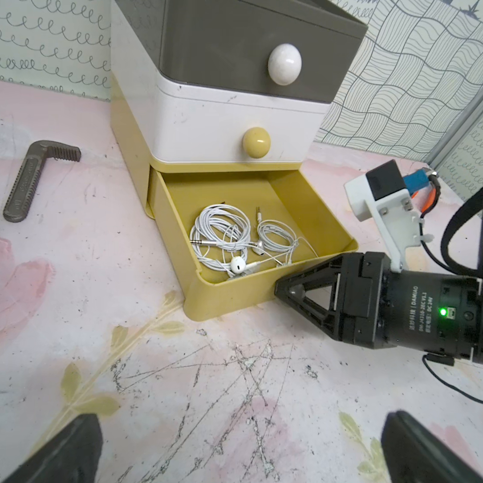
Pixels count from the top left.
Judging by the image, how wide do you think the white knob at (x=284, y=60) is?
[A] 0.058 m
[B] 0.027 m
[B] 0.027 m

